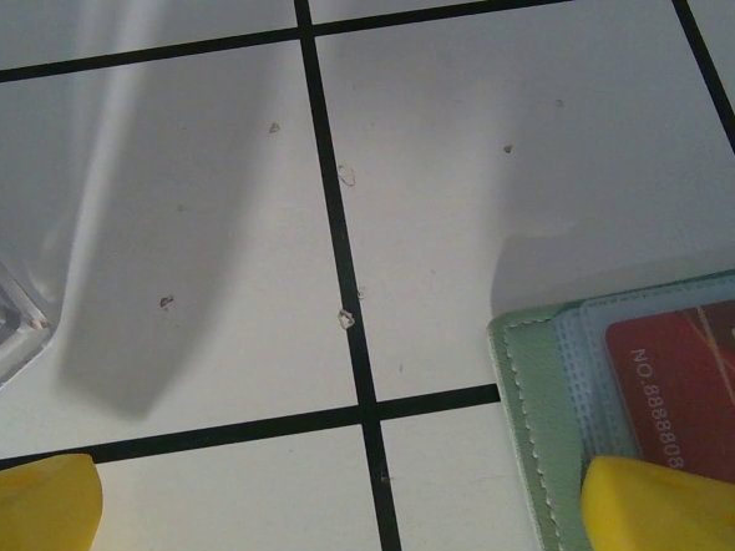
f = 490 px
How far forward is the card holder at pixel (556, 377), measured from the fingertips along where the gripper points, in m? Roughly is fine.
Approx. 0.02 meters.
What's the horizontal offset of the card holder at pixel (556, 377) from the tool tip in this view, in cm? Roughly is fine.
Looks like 5 centimeters right.
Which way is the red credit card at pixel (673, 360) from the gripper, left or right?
Right!
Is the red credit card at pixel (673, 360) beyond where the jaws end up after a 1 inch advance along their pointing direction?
No
